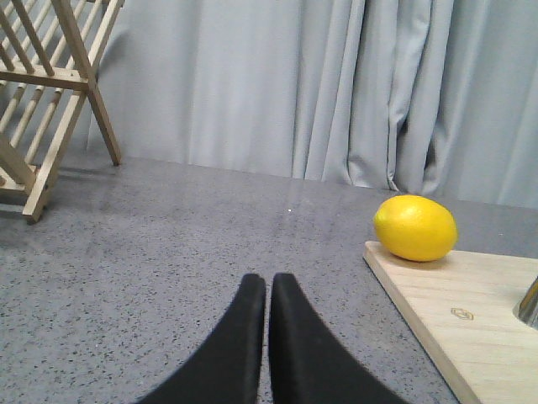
Q1. To approach the lemon, should a gripper at the image's centre head left or right in the picture?
A1. right

Q2. Which direction of camera yaw, left or right, would take the wooden stand at pixel (23,177) farther from the middle of the image?
A2. right

